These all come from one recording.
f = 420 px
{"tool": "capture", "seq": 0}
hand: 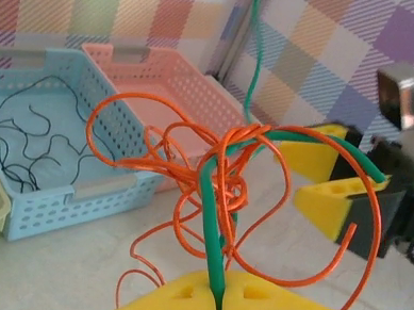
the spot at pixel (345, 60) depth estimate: 84.0 cm
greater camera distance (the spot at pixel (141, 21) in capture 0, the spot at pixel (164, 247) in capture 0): the spot at pixel (141, 21) in capture 0
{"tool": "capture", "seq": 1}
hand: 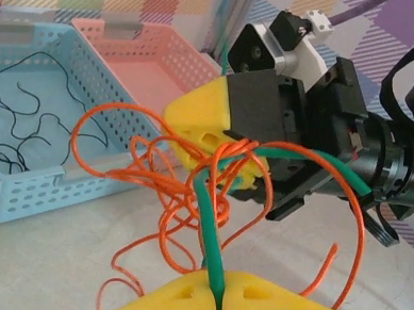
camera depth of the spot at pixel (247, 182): 23.5 cm
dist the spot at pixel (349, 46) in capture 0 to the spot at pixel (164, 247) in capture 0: 55.9 cm
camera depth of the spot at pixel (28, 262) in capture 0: 46.0 cm
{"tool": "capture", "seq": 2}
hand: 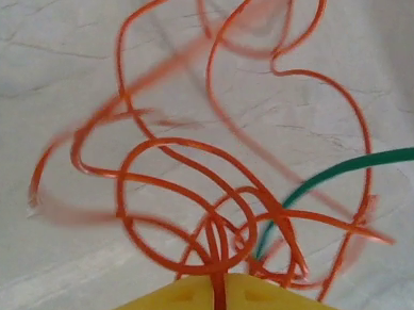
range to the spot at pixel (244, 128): 18.1 cm
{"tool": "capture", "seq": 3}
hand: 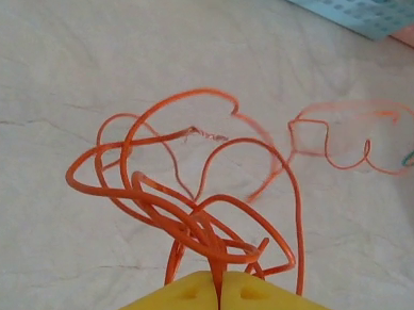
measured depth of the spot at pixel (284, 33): 38.7 cm
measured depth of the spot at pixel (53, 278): 22.7 cm
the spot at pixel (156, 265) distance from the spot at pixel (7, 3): 18.6 cm
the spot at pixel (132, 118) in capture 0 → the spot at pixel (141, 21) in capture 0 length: 29.4 cm
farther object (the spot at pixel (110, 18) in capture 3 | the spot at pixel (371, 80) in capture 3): the spot at pixel (371, 80) in capture 3
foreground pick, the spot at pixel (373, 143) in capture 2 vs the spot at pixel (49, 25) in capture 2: the spot at pixel (49, 25) in capture 2
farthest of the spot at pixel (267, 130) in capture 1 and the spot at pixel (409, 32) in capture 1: the spot at pixel (409, 32) in capture 1
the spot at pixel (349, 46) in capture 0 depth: 83.0 cm
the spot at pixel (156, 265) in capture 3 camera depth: 25.9 cm
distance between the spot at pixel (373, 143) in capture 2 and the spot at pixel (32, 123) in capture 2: 17.5 cm
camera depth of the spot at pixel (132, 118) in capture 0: 60.1 cm
